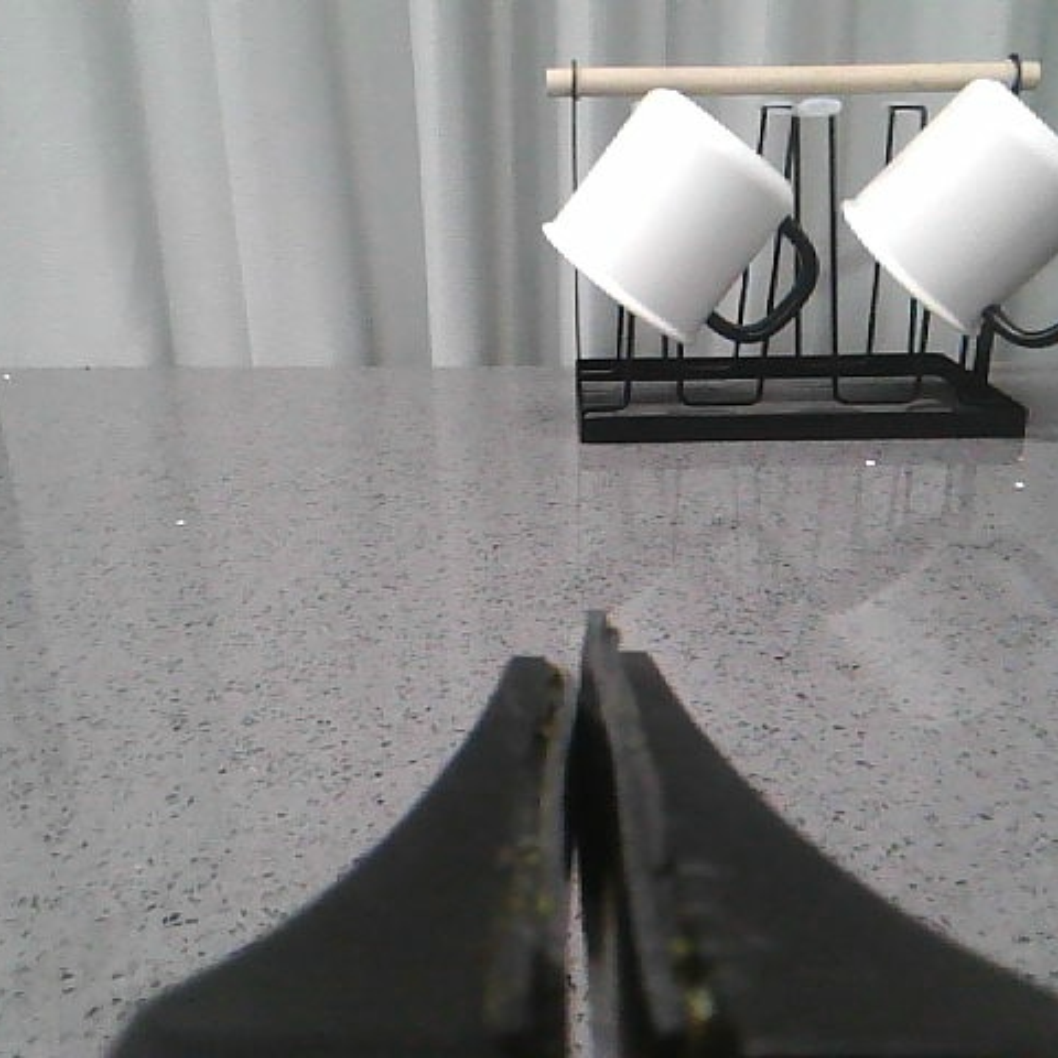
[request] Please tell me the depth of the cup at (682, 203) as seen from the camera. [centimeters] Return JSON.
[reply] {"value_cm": 48.4}
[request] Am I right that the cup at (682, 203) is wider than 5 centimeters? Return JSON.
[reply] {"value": true}
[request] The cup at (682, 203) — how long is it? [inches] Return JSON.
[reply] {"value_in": 4.8}
